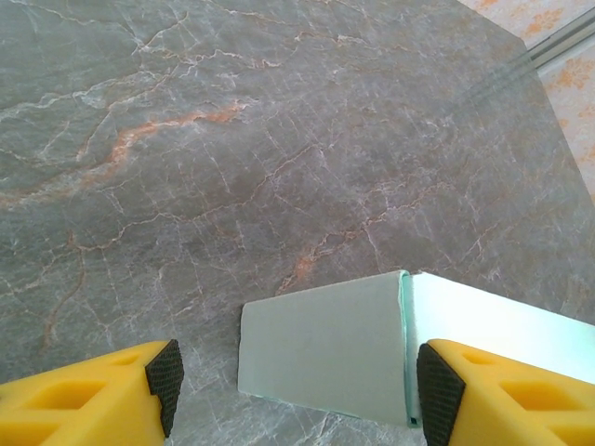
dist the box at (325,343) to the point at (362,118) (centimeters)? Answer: 21.0
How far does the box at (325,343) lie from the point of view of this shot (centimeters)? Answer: 12.5
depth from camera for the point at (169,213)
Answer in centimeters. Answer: 17.7
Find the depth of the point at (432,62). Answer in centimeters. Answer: 39.4
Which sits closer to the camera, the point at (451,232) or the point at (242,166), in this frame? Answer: point at (242,166)
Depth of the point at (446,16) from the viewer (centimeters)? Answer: 46.0
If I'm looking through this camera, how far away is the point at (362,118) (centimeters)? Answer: 28.9
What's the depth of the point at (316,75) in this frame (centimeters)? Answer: 27.4
